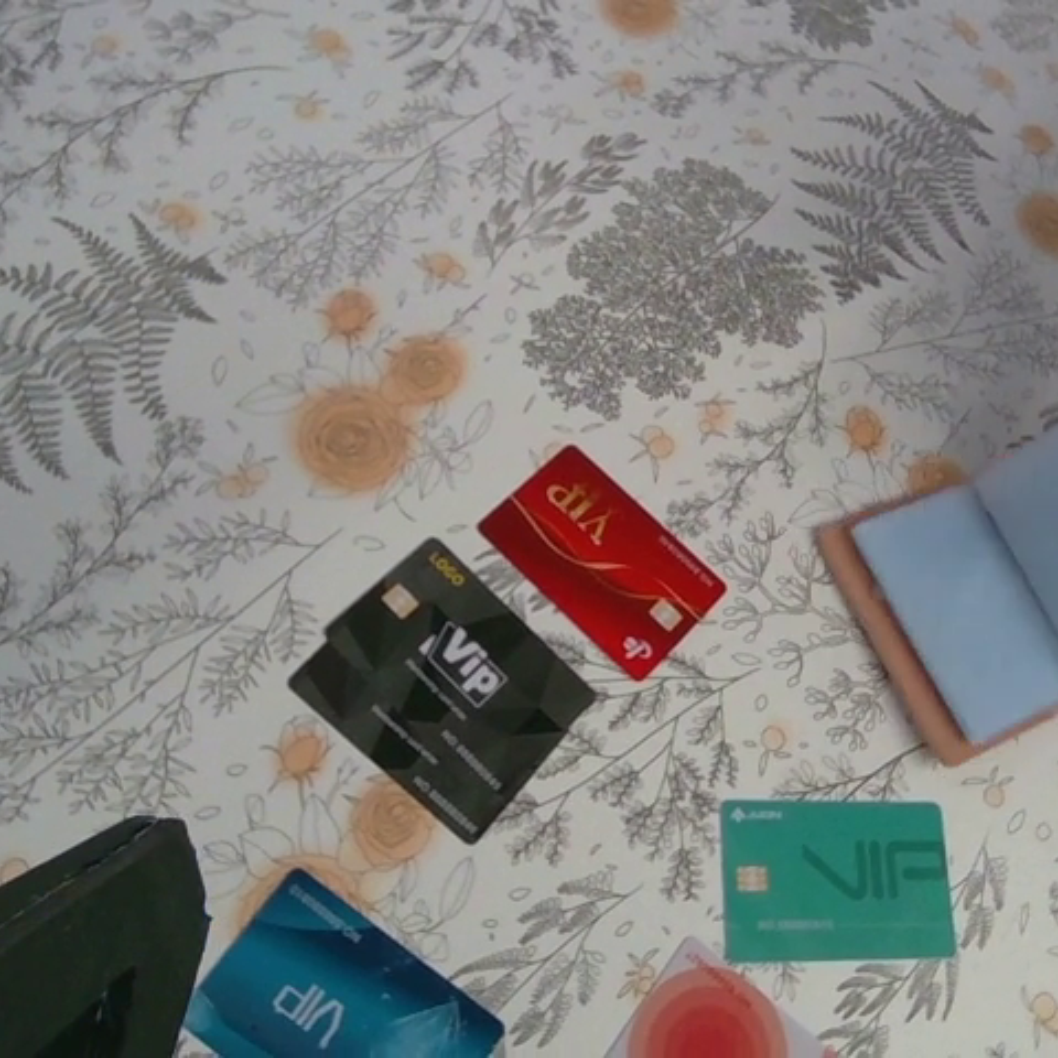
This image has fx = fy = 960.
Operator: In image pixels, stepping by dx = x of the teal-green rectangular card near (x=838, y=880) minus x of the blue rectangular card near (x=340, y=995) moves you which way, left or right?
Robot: Right.
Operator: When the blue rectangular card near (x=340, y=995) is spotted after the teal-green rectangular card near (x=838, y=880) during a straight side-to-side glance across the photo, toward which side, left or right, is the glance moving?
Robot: Left.
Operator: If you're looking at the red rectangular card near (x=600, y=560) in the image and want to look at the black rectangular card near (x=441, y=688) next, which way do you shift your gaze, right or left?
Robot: Left.
